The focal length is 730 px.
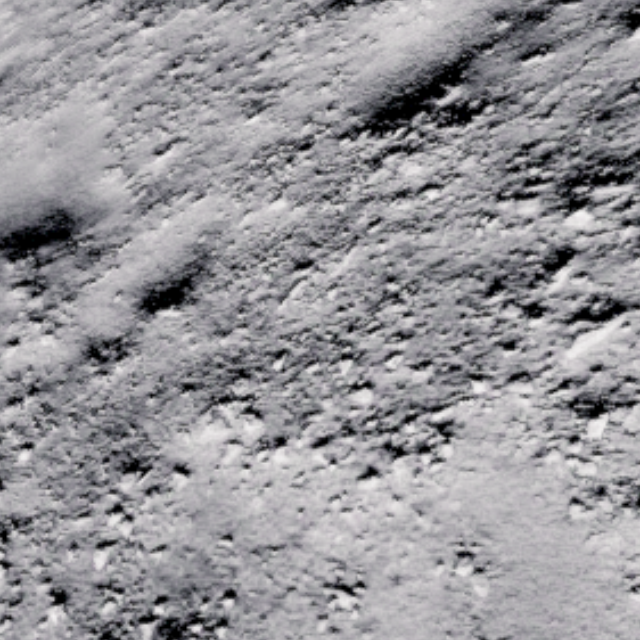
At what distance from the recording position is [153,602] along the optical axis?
7.66 feet

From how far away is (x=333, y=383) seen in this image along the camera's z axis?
98.1 inches

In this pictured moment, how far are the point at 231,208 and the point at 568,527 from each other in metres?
2.02

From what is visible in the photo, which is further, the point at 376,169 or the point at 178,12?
the point at 178,12

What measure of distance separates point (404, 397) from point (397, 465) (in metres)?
0.22

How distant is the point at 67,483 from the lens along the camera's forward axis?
9.28 ft

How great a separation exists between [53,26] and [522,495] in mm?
5947

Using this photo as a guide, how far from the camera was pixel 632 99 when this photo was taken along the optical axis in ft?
8.50

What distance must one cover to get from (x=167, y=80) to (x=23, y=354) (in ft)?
6.54

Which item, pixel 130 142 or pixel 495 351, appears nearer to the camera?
pixel 495 351

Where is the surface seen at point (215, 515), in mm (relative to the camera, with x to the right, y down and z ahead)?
(-359, 628, 2412)

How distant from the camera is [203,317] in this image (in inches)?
119

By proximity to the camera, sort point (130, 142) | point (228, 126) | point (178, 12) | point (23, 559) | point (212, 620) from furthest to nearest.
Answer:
1. point (178, 12)
2. point (130, 142)
3. point (228, 126)
4. point (23, 559)
5. point (212, 620)

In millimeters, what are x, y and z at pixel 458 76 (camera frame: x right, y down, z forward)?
(562, -1039, 3120)

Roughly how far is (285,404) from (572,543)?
0.99 m

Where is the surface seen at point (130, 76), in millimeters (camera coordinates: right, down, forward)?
(-1303, -1670, 4708)

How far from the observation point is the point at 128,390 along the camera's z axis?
2.97 metres

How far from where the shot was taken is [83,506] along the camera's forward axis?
8.92ft

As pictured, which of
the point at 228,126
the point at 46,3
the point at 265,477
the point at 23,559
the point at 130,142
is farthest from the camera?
the point at 46,3

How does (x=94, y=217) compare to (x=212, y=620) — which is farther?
(x=94, y=217)

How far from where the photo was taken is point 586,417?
204 centimetres

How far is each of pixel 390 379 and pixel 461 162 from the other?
94cm

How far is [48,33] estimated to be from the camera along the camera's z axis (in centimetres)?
608
